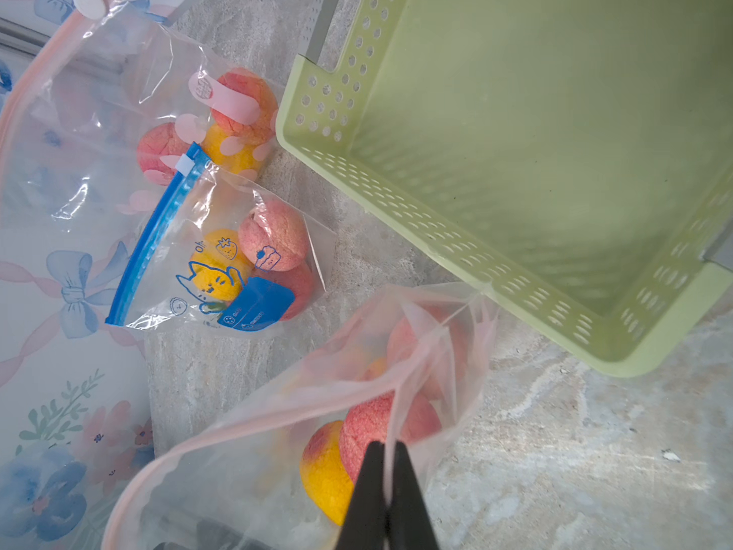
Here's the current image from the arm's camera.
Prompt: Which has more distance from the camera: the spot at pixel 244,207 or the spot at pixel 630,119?
Response: The spot at pixel 244,207.

Prompt: Which has more distance from the camera: the spot at pixel 726,377 or the spot at pixel 688,310?
Response: The spot at pixel 726,377.

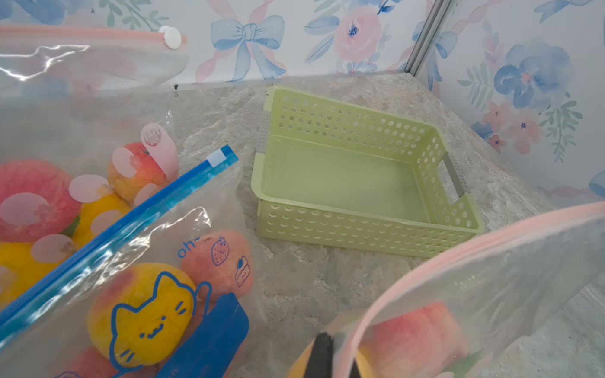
Prompt: Which has more distance from the camera: the spot at pixel 562,97 or the spot at pixel 353,227?
Response: The spot at pixel 562,97.

Prompt: Which has more distance from the camera: the spot at pixel 129,10 or the spot at pixel 76,85?
Response: The spot at pixel 129,10.

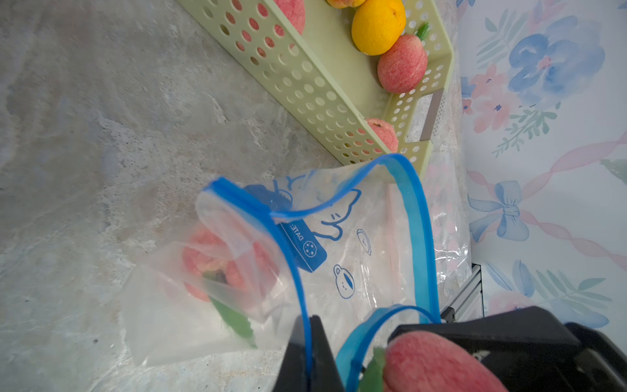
Prompt: Which has more distance from the camera: the spot at pixel 329,52 or the spot at pixel 116,348?
Response: The spot at pixel 329,52.

Prompt: Which has more distance from the camera: the spot at pixel 490,39 or the spot at pixel 95,54?
Response: The spot at pixel 490,39.

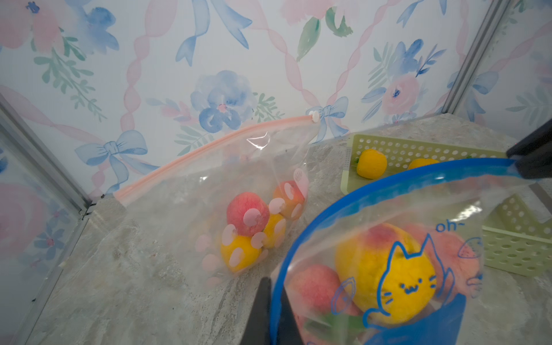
Prompt: Which has more distance from the camera: the spot at pixel 218,75 or the spot at pixel 225,232?
Response: The spot at pixel 218,75.

Prompt: Which has more distance from the camera: the spot at pixel 298,49 or the spot at pixel 76,297?
Response: The spot at pixel 298,49.

